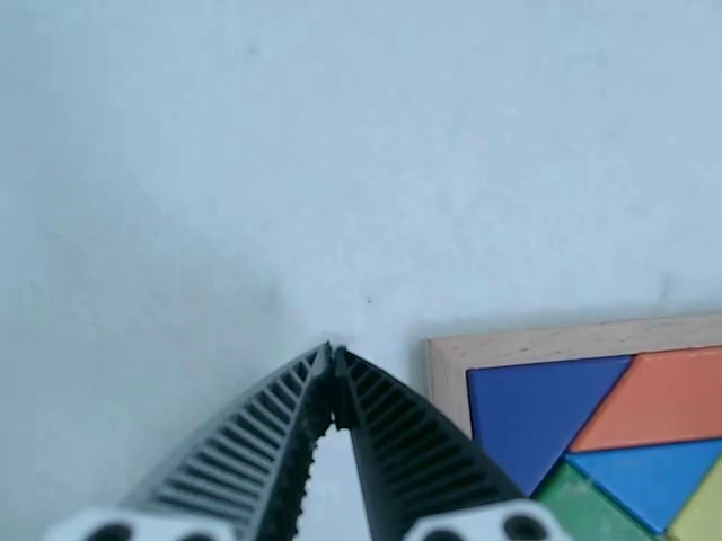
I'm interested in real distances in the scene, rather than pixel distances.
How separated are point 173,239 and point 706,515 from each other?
0.177m

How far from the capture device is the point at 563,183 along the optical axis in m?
0.159

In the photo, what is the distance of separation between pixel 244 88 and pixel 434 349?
102 mm

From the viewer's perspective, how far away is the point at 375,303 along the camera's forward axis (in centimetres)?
15.6

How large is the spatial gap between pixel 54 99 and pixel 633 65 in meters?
0.184

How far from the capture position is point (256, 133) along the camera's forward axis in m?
0.161

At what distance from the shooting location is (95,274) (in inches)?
6.19

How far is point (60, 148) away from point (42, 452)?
0.093m

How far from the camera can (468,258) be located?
158 mm

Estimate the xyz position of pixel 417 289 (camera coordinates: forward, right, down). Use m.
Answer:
(0.157, 0.017, 0.004)

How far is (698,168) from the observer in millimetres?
159

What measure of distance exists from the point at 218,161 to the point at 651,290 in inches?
5.49

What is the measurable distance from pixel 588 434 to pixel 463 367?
40mm

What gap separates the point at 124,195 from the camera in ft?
0.523

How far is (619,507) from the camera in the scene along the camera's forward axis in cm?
14.5

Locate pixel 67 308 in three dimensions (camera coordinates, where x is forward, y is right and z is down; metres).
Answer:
(0.156, -0.090, 0.010)

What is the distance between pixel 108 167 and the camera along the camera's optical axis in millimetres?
160

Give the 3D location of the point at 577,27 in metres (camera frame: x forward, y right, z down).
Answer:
(0.164, 0.068, -0.080)
